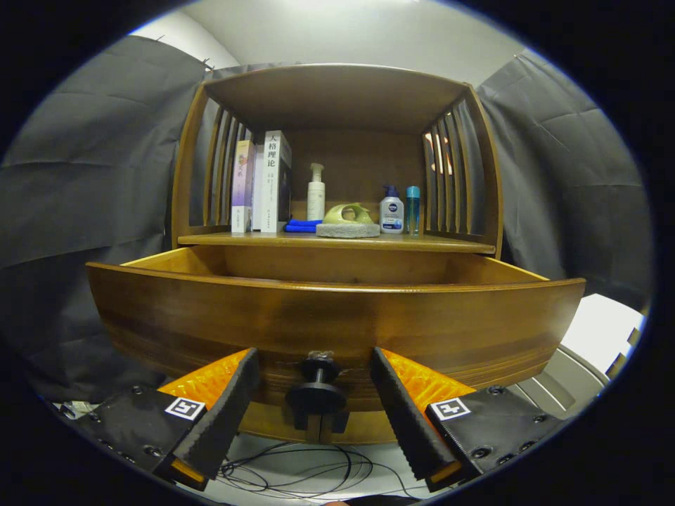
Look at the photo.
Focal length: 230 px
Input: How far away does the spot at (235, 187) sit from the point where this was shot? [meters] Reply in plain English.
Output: The z-distance from the camera to the spot at (235, 187) is 0.436 m.
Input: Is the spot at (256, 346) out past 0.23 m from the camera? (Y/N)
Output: N
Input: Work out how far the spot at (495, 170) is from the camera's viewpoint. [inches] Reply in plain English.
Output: The camera sees the spot at (495, 170) at a depth of 11.2 in.
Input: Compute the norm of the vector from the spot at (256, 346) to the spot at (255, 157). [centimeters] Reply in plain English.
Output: The estimated distance from the spot at (255, 157) to the spot at (256, 346) is 48.2 cm.
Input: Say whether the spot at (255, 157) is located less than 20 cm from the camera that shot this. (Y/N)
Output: N
